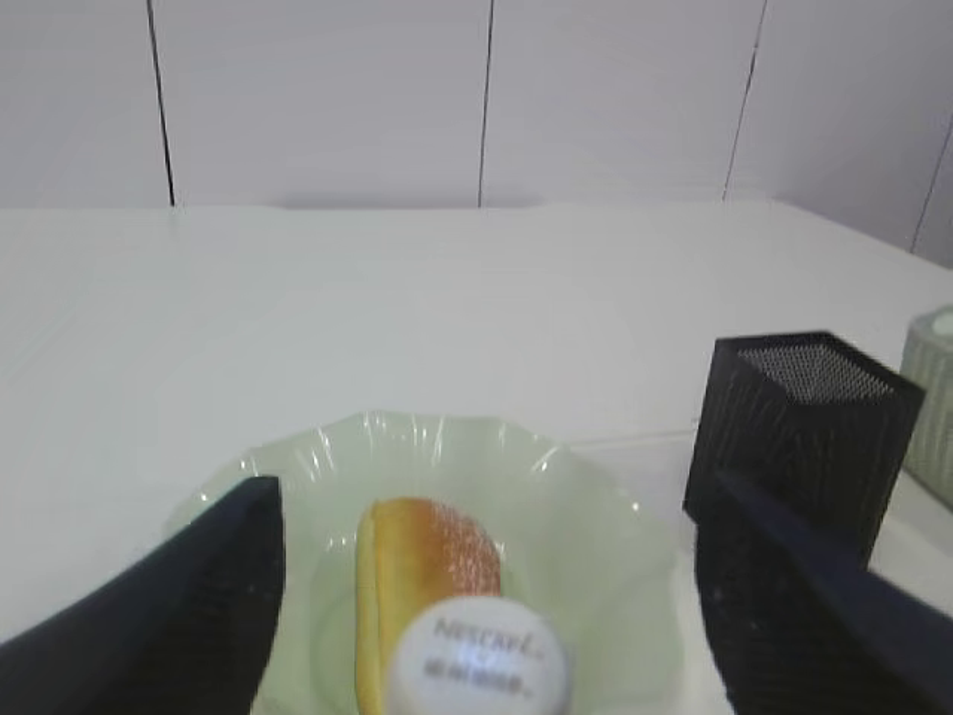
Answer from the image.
[request] Would a 28 cm advance of the TCP along its approach vector fall short of the bread?
[reply] no
[request] Is the white cap seen at x=478, y=656 positioned less than 1 cm from the arm's fingertips?
[reply] no
[request] With depth held fixed, what translation aligns the gripper with the bread? [cm]
[reply] left 2 cm, down 12 cm
